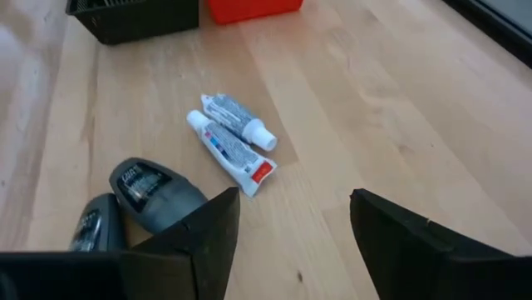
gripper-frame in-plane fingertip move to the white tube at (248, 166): Left: 1.1 inches / down: 1.4 inches
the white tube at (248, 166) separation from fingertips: 4.9 inches
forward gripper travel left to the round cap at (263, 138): 5.3 inches
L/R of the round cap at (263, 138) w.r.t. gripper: Left
